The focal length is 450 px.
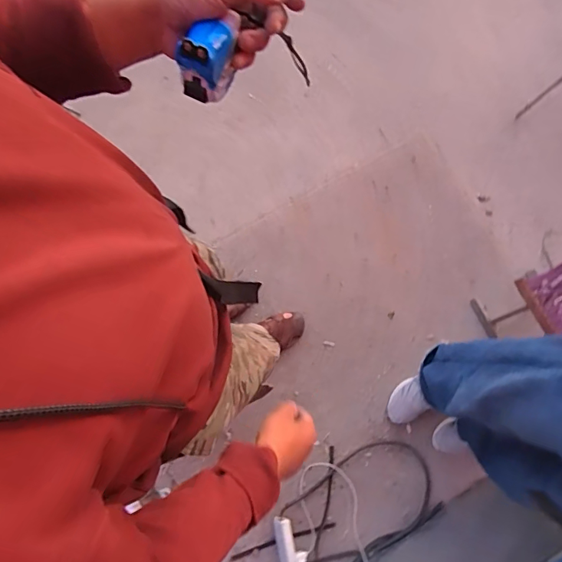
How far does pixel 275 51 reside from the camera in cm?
150.5

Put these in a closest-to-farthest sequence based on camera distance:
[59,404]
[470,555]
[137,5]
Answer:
[59,404], [137,5], [470,555]

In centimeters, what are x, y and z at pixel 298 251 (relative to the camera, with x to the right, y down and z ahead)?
(5.9, -9.6, 146.2)

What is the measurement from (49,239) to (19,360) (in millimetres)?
76

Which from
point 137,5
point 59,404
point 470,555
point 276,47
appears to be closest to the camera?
point 59,404

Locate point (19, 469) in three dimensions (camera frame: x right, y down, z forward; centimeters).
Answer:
(-11.3, 8.1, 19.6)

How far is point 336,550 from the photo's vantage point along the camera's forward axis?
1309mm

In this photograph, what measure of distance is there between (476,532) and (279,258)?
103.4 centimetres

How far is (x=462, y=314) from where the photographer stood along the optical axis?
143.8cm

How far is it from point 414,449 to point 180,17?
130.8cm

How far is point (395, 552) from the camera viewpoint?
4.265ft

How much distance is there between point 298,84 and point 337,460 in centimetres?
123.0

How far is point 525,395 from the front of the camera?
0.723 m

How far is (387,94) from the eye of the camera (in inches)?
62.73

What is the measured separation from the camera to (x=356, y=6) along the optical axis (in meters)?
1.701

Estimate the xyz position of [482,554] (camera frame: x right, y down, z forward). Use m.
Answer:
(0.576, 0.781, 1.256)

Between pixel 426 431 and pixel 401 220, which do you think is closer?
pixel 426 431

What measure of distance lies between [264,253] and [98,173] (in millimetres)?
1139

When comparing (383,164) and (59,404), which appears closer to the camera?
(59,404)

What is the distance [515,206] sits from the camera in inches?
59.96

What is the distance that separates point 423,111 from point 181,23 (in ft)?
4.528

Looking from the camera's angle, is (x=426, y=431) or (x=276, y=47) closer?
(x=426, y=431)

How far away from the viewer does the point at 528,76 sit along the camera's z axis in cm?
155.8
